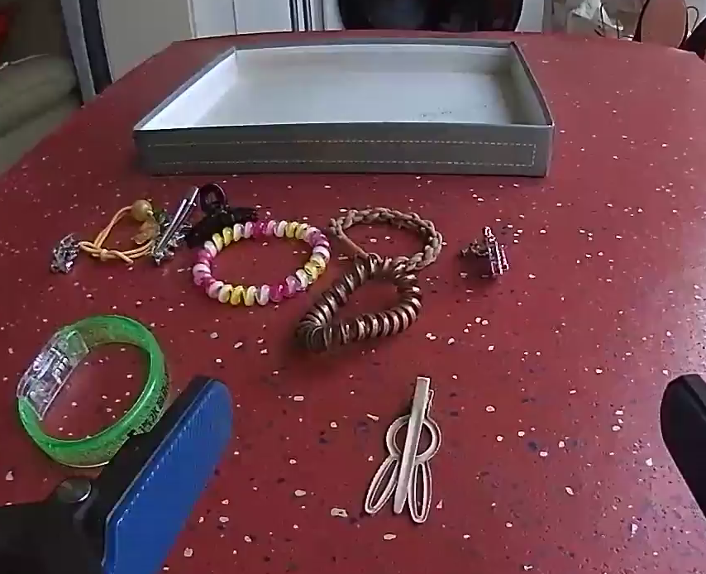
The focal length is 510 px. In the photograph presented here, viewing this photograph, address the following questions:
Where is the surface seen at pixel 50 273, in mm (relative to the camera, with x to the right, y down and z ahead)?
(-191, -3, 278)

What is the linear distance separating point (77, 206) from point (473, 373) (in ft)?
0.99

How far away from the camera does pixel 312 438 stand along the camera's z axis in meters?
0.19

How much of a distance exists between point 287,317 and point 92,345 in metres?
0.10

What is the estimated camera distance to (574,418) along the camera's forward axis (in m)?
0.18

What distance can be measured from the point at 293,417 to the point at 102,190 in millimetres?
258

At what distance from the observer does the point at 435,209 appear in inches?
11.48

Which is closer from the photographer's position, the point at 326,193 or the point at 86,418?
the point at 86,418

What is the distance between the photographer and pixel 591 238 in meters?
0.26

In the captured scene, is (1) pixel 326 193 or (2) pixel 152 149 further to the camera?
(2) pixel 152 149

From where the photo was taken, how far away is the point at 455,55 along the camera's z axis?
1.491ft

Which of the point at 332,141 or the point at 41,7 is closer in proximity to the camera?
the point at 332,141

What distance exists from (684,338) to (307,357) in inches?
6.71

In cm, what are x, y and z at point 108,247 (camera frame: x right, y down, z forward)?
(-15.4, -2.1, 29.1)

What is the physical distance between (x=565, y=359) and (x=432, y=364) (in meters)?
0.06

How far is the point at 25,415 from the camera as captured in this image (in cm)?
18.3

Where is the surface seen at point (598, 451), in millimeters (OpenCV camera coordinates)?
(88, 63, 165)

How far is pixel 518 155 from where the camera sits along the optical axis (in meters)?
0.30

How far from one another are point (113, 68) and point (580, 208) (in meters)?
1.24

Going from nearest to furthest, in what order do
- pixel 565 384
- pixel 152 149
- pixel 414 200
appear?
pixel 565 384, pixel 414 200, pixel 152 149

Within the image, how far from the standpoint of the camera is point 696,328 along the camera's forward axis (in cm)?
19.9

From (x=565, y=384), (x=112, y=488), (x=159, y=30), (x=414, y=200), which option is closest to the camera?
(x=112, y=488)

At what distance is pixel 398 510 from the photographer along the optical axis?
0.527ft
